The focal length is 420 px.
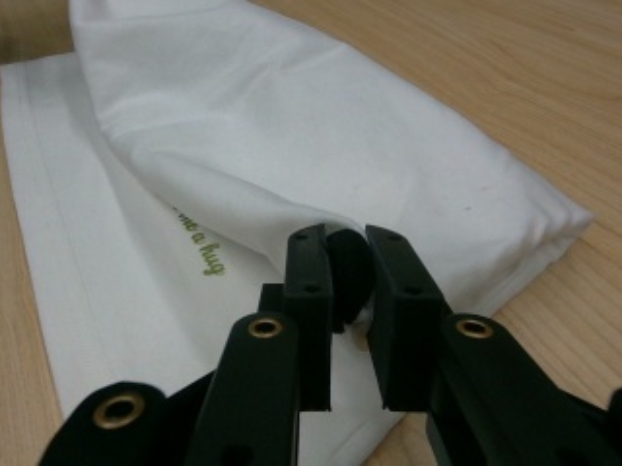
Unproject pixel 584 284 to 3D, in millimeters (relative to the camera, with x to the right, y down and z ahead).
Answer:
(107, 20, 165)

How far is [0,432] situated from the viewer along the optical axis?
13.9 cm

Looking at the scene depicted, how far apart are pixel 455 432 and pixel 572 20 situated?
36.2 centimetres

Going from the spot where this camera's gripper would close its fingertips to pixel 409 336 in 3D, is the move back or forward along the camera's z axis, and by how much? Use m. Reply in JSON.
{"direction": "back", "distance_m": 0.038}

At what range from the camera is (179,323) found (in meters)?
0.163

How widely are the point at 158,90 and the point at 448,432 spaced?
22.2cm

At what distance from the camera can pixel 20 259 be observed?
19.1 centimetres

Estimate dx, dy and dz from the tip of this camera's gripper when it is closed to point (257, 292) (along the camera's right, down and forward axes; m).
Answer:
(-0.029, 0.018, 0.058)

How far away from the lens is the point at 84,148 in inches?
9.71

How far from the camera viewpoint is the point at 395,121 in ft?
0.623

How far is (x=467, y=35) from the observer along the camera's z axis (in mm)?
312

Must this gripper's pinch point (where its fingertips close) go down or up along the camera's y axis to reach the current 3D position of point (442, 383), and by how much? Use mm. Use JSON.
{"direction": "down", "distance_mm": 19}

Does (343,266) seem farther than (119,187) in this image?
No

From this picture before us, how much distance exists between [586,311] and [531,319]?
0.021 meters

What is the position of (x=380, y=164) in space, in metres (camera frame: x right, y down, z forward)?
(0.029, -0.029, 0.176)

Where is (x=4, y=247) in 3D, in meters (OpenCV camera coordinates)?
(-0.145, 0.007, 0.196)

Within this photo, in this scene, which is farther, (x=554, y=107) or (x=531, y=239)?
(x=554, y=107)

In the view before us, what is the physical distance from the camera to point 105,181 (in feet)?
0.737

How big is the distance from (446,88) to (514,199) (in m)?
0.135

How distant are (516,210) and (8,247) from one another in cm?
22.0

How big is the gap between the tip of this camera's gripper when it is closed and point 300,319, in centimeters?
4.1

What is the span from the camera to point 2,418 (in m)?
0.142

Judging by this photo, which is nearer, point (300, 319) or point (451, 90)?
point (300, 319)

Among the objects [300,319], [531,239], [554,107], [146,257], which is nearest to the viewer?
[300,319]

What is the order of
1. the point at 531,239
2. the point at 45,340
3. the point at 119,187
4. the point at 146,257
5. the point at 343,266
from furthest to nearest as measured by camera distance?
the point at 119,187 > the point at 146,257 > the point at 45,340 > the point at 531,239 > the point at 343,266

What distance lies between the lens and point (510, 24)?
0.321 metres

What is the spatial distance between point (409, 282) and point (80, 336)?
0.139 m
